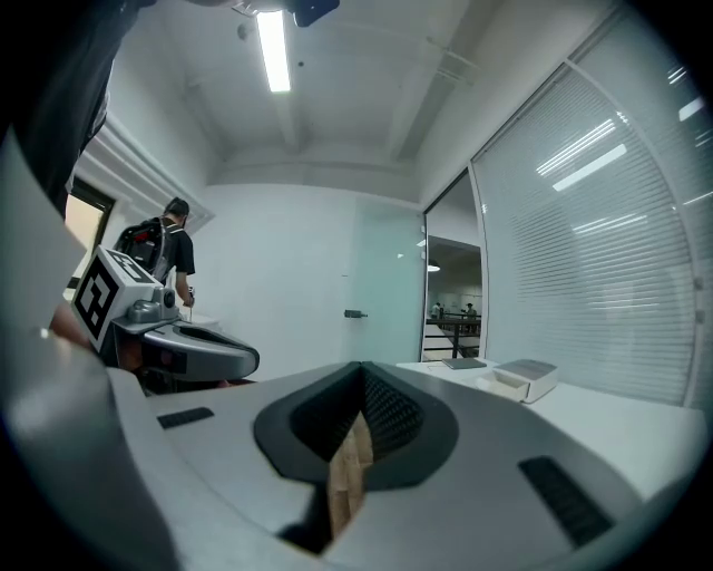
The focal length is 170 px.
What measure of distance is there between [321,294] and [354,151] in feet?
6.962

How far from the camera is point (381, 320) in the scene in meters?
1.728

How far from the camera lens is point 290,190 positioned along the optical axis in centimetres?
178.1

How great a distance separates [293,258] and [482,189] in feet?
5.940

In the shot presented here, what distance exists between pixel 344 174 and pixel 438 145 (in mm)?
1235

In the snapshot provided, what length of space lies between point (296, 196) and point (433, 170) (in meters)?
1.629

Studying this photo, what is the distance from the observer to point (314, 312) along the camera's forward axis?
166.6cm

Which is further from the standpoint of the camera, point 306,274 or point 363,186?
point 363,186

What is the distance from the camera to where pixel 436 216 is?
215.3 centimetres

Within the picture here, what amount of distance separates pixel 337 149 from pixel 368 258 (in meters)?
1.744

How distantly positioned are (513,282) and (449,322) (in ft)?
5.438

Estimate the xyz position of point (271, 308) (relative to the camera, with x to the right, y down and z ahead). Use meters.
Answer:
(-0.932, 0.269, 1.626)

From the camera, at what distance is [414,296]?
5.982ft

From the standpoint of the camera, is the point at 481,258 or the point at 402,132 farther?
the point at 402,132

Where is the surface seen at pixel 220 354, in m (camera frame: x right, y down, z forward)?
(-0.114, 0.058, 0.107)

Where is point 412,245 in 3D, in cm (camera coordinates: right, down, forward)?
(60.5, -42.6, 187.9)

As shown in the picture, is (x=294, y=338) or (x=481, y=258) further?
(x=294, y=338)

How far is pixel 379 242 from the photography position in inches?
71.52

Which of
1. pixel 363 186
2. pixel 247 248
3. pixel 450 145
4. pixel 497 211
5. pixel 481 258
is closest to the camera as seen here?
pixel 497 211

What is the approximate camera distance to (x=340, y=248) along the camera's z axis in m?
1.760

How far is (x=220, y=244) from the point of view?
1.608 meters

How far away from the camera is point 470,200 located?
2252 millimetres

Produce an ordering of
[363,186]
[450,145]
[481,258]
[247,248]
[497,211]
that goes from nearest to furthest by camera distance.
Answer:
[497,211] → [481,258] → [450,145] → [247,248] → [363,186]
